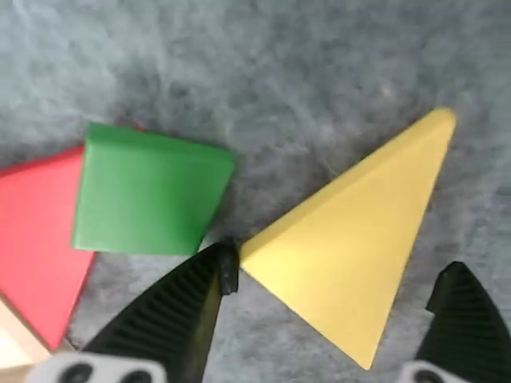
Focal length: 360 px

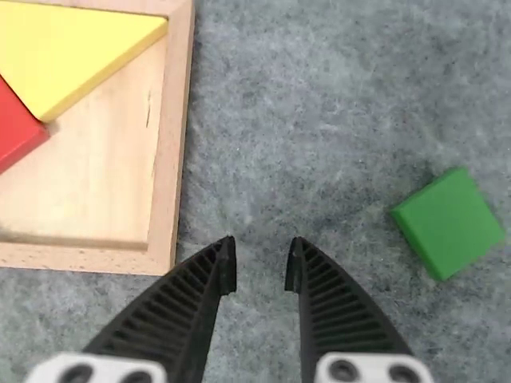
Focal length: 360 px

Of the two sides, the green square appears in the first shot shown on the left.
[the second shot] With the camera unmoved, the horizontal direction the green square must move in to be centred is left.
